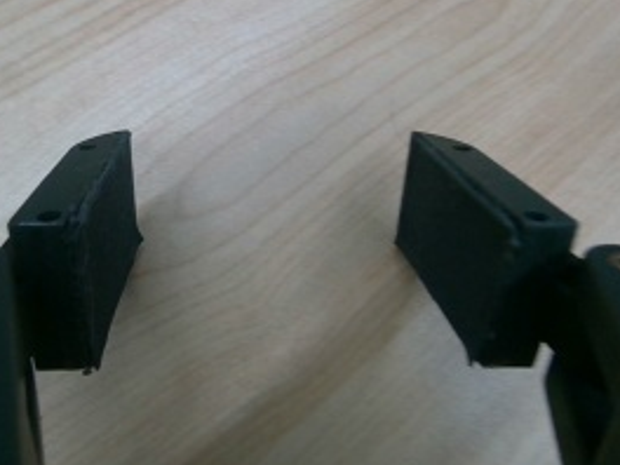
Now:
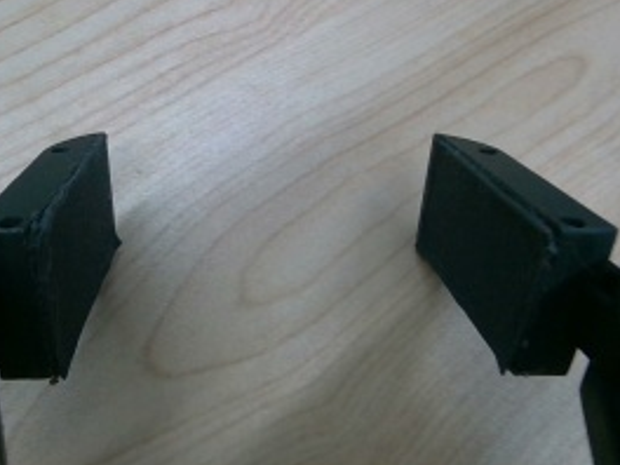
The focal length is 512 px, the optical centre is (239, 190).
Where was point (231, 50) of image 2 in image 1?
out of view
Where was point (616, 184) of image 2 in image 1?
[526, 108]
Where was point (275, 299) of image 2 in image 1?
[208, 212]
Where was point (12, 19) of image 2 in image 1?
out of view
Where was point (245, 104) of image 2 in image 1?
[184, 39]
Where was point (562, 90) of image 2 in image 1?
[484, 23]
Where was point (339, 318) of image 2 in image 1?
[265, 228]
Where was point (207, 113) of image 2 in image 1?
[149, 48]
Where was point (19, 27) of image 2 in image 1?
out of view
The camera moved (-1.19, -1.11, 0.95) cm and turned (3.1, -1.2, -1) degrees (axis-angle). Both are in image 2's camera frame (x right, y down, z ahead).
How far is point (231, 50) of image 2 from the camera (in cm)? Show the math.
In image 1: out of view, so can't triangulate
Depth ≈ 13.0 cm
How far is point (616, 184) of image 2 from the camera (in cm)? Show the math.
In image 1: (526, 108)
Lens distortion: small
Corrected for the turn = (526, 108) rotated by (-3.1, 1.2, 1) degrees = (539, 141)
Parallax in x = 539 − 616 = -77 px
Pixels from centre = 539 − 239 = 300 px
Depth = (focal length × move right − pixels from centre × move ahead) / parallax = (512 × (-1.19) − 300 × 0.95) / (-77) = (-609.28 − 285) / (-77) = -894.28 / (-77) = 11.6 cm
